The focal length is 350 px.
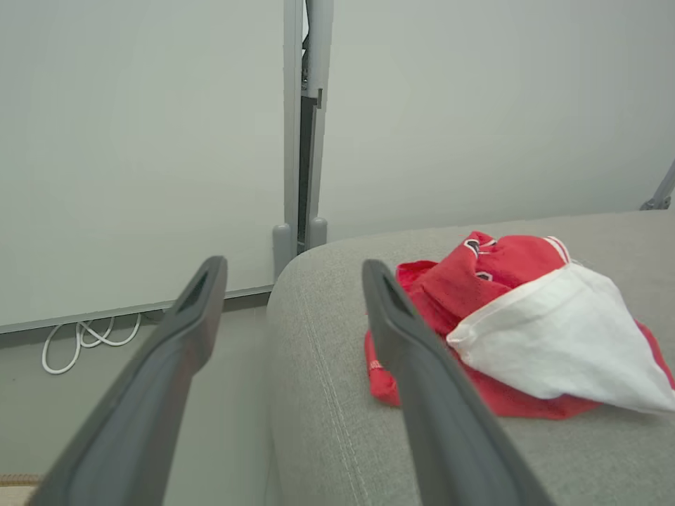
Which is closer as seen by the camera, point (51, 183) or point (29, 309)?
point (51, 183)

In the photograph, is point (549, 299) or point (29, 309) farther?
point (29, 309)

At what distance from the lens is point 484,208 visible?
887 mm

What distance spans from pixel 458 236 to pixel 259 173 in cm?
36.3

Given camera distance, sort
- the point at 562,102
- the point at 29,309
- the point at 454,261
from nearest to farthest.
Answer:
the point at 454,261 < the point at 29,309 < the point at 562,102

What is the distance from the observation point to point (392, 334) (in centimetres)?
8.0

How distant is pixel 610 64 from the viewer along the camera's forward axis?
2.513 feet

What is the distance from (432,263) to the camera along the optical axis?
0.38 meters

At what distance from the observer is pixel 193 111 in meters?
0.53

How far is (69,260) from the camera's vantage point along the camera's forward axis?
58.3 cm

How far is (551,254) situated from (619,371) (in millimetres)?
90

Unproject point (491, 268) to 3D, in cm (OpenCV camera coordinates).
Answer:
(11.0, 1.1, 26.3)

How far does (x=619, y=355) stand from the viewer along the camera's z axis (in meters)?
0.23

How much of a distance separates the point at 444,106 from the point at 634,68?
0.48 m

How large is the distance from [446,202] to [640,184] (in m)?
0.65

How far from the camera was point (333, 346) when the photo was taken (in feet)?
1.05

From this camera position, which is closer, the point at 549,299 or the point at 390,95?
the point at 549,299

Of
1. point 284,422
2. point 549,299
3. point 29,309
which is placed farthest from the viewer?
point 29,309

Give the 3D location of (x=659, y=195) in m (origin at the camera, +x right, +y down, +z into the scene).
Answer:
(0.940, -0.168, 1.072)

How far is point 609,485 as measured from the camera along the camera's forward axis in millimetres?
220

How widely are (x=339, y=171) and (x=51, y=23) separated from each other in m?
0.51

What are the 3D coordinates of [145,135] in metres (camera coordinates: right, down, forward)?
(-0.312, -0.192, 0.523)

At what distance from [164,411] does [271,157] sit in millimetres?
603
